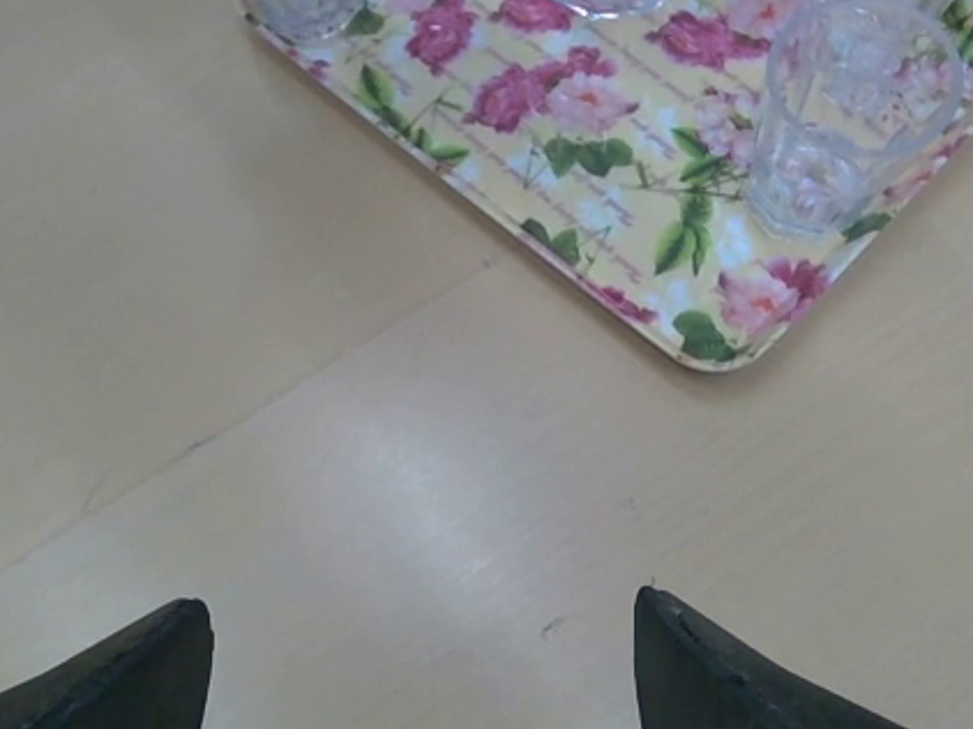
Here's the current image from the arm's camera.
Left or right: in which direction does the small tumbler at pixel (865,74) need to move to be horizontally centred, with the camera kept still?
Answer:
left
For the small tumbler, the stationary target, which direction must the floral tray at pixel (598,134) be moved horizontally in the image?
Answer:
right
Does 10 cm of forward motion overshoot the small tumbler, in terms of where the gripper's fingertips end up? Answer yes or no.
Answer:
no
